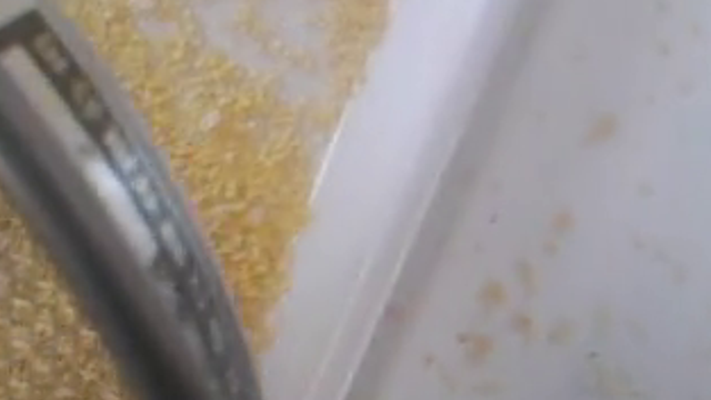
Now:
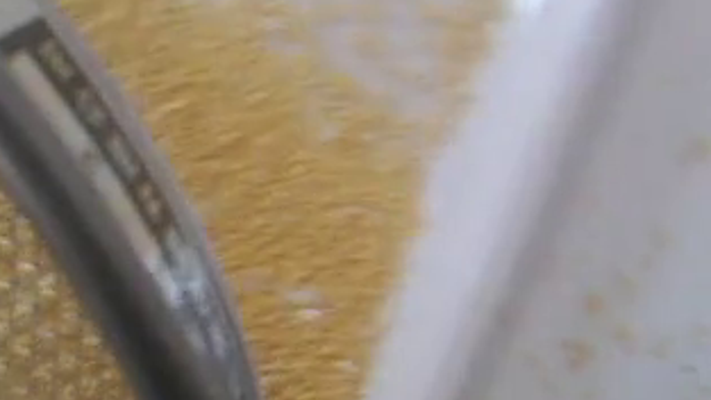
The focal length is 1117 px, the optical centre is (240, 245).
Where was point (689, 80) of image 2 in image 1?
[600, 54]
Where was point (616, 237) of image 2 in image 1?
[524, 220]
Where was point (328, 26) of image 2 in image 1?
[213, 1]
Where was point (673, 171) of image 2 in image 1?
[583, 150]
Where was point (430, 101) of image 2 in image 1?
[326, 81]
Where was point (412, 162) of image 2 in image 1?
[307, 148]
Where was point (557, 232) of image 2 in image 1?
[463, 216]
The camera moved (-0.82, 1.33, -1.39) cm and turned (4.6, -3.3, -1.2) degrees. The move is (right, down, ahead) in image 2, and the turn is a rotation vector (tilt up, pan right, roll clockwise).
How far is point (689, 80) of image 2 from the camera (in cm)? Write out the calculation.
In image 1: (600, 54)
Lens distortion: small
Corrected for the turn = (600, 54) rotated by (-4.6, 3.3, 1.2) degrees = (671, 151)
Parallax in y = 151 - 80 = 71 px
Pixels from centre = 151 - 245 = -94 px
Depth = (focal length * move down - pixels from centre * move ahead) / parallax = (1117 * 1.33 - (-94) * (-1.39)) / 71 = (1485.61 - 130.66) / 71 = 1354.95 / 71 = 19.1 cm
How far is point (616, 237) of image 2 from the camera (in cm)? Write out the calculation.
In image 1: (524, 220)
Lens distortion: small
Corrected for the turn = (524, 220) rotated by (-4.6, 3.3, 1.2) degrees = (594, 317)
Parallax in y = 317 - 237 = 80 px
Pixels from centre = 317 - 245 = 72 px
Depth = (focal length * move down - pixels from centre * move ahead) / parallax = (1117 * 1.33 - 72 * (-1.39)) / 80 = (1485.61 - (-100.08)) / 80 = 1585.69 / 80 = 19.8 cm
